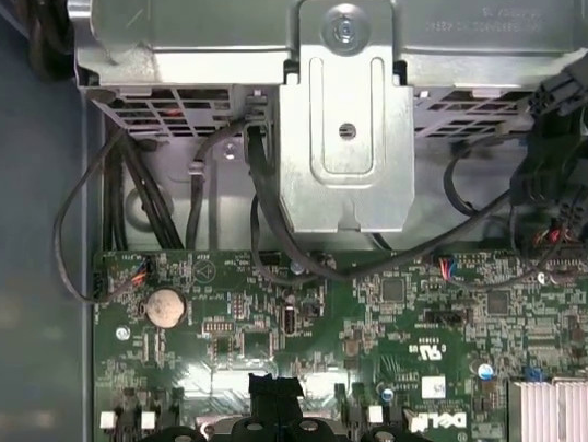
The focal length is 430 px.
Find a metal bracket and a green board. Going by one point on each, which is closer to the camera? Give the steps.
Metal bracket: pixel (345, 109), depth ≈ 15.6 cm
Green board: pixel (401, 334), depth ≈ 23.8 cm
Compare the depths: 15.6 < 23.8
Answer: metal bracket
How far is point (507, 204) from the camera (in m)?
0.24
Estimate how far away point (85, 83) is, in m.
0.16
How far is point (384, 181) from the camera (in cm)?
15.5
